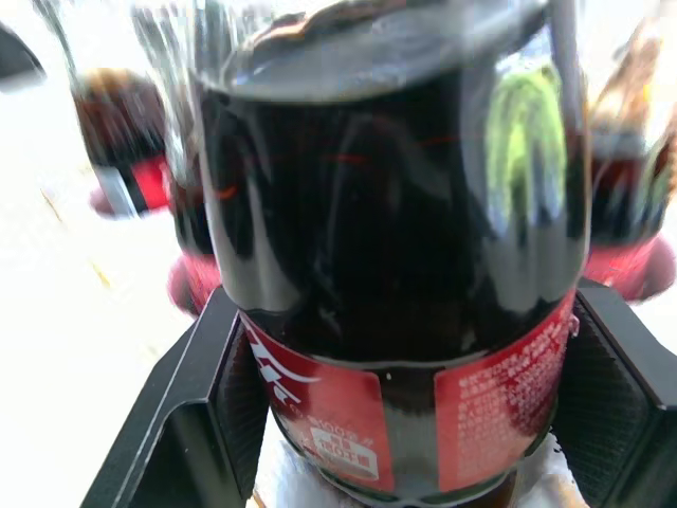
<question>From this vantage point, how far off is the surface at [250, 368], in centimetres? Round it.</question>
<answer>7 centimetres</answer>
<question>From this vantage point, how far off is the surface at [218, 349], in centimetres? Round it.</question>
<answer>6 centimetres</answer>
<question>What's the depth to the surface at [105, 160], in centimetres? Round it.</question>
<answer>18 centimetres</answer>
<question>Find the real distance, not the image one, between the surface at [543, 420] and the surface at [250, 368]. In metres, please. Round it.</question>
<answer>0.05 metres</answer>
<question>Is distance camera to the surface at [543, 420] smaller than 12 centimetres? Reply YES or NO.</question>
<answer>YES</answer>
